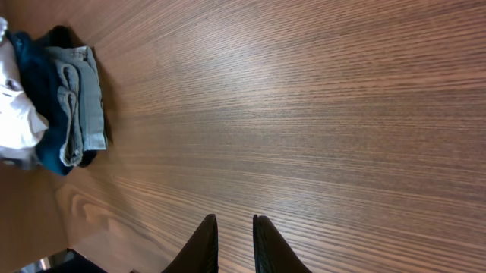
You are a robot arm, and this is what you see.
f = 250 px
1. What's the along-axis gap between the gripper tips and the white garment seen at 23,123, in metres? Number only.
0.279
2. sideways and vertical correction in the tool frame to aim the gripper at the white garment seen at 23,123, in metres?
left 0.341; down 0.070
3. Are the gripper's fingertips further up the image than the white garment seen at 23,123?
no
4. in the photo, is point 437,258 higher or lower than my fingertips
lower
